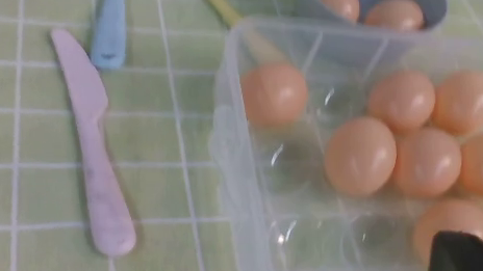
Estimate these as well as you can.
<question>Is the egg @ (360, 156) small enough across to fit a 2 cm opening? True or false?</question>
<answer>false</answer>
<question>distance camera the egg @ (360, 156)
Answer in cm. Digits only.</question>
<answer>36</answer>
